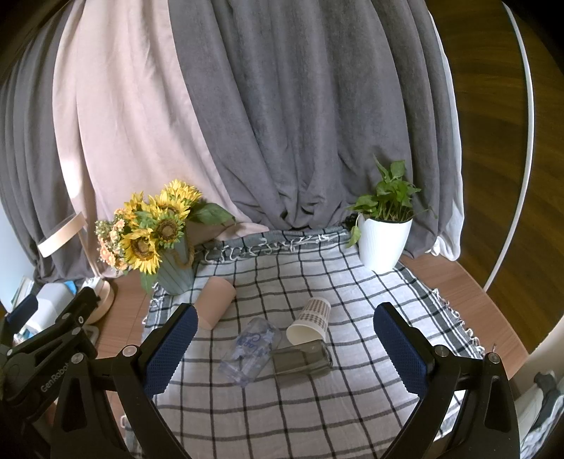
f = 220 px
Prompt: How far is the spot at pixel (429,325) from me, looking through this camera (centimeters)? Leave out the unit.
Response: 36

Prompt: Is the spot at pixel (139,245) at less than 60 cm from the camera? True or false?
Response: true

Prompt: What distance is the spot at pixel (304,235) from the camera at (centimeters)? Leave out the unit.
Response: 65

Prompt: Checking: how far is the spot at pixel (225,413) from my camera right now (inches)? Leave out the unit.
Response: 11

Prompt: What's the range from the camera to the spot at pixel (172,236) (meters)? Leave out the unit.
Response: 0.38

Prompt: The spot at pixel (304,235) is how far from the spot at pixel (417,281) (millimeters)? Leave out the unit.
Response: 353

